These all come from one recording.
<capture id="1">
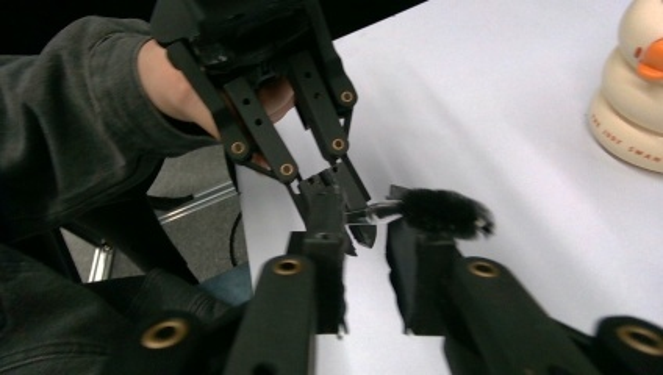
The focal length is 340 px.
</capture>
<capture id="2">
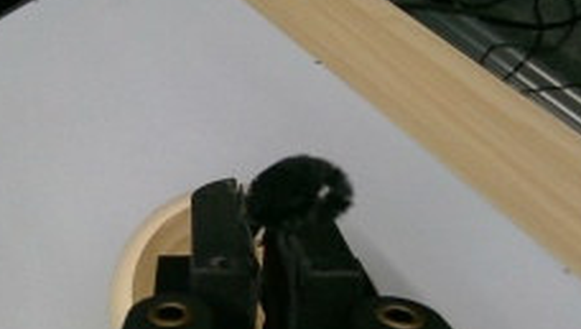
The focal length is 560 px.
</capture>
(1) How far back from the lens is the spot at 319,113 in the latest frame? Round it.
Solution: about 0.38 m
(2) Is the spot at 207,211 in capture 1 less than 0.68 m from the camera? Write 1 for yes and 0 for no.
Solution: 0
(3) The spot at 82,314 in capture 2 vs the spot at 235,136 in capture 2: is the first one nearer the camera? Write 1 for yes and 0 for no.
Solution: 1
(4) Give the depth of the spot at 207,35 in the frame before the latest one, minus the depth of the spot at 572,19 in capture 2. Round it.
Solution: -1.37 m
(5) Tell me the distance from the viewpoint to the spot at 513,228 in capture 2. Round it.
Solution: about 0.34 m
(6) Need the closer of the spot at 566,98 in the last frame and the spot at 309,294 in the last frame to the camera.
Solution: the spot at 309,294 in the last frame
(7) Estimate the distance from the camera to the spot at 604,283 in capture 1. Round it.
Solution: about 0.20 m
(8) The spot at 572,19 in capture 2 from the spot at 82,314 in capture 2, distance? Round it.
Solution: about 1.51 m
